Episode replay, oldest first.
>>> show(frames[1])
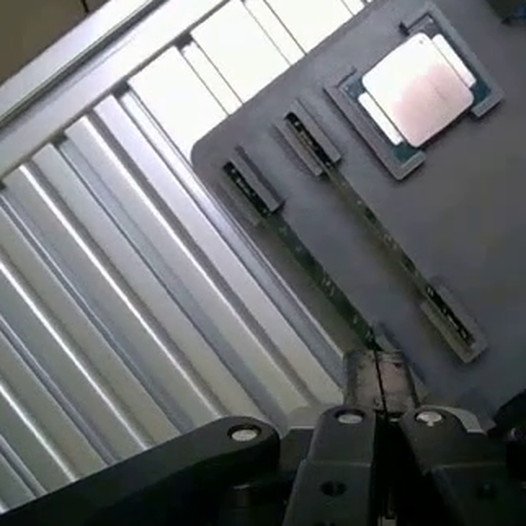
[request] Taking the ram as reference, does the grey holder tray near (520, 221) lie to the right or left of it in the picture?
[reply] Right.
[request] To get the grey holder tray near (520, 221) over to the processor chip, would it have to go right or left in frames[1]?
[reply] Left.
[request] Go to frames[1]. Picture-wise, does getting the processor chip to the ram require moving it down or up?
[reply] Down.
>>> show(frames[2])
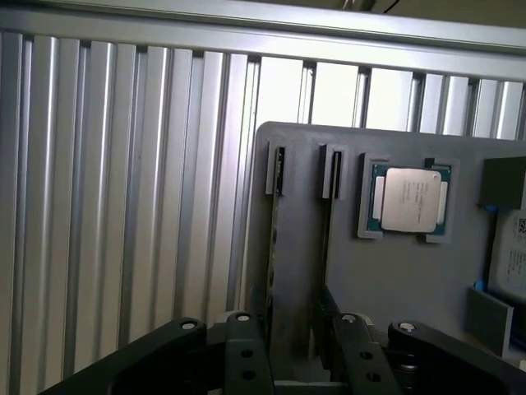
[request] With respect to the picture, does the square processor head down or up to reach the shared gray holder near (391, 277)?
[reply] Down.
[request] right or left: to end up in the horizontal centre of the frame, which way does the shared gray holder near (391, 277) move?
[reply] Left.
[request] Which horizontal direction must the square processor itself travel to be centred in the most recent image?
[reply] Left.
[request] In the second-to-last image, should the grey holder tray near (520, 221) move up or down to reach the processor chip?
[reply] Up.
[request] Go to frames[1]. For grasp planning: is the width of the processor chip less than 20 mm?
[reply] No.
